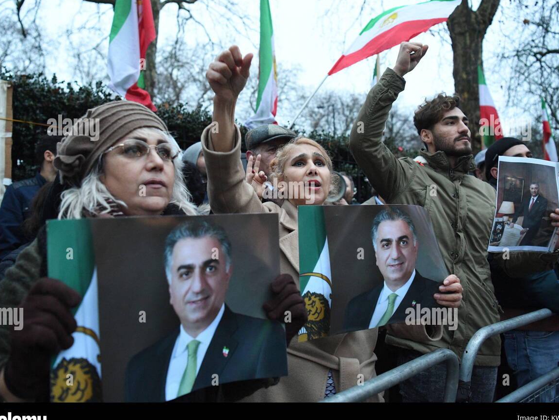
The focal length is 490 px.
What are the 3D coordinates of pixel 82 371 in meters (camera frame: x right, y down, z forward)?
(-0.47, 0.38, 1.17)

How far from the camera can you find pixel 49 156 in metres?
3.80

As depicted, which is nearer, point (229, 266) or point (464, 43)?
point (229, 266)

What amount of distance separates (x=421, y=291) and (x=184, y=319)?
968mm

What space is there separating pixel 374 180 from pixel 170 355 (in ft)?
5.34

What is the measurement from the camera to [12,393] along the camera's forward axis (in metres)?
1.20

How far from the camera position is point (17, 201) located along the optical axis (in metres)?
3.66

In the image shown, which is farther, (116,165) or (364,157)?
(364,157)

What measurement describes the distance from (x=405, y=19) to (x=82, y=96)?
4.13m

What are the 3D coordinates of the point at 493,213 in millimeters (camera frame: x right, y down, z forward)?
(1223, 19, 2771)

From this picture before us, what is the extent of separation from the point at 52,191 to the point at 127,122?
0.32 m

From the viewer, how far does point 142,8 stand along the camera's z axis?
5.20 meters

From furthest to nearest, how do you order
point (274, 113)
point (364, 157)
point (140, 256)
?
point (274, 113) → point (364, 157) → point (140, 256)

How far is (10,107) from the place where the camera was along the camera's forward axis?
5108mm

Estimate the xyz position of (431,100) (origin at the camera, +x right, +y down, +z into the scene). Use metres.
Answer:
(0.95, -0.68, 3.04)

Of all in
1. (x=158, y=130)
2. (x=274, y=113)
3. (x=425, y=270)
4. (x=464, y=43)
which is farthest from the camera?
(x=464, y=43)

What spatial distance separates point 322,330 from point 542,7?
38.1 ft

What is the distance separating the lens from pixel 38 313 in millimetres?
1136

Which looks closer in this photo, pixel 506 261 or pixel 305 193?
pixel 305 193

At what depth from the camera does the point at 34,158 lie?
572 cm

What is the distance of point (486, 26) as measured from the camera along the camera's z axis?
8.46m

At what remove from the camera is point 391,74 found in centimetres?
246

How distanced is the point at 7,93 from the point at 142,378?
15.8 ft
